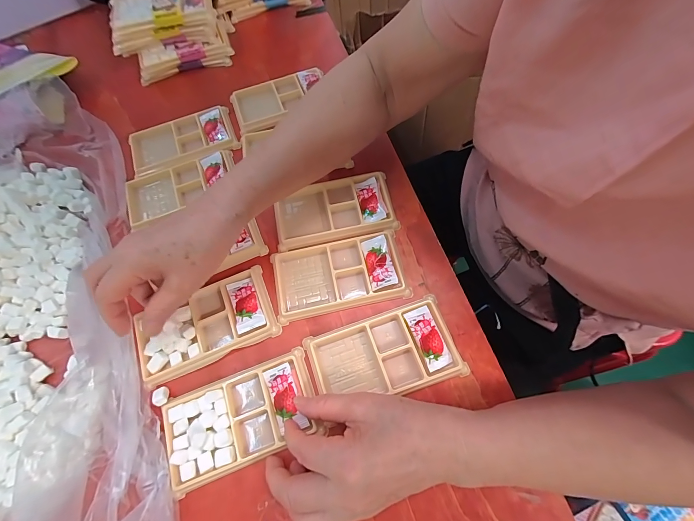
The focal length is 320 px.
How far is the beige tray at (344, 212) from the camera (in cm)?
36.5
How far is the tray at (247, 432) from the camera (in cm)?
28.3
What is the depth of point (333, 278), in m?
0.327
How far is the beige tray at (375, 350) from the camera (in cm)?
29.7
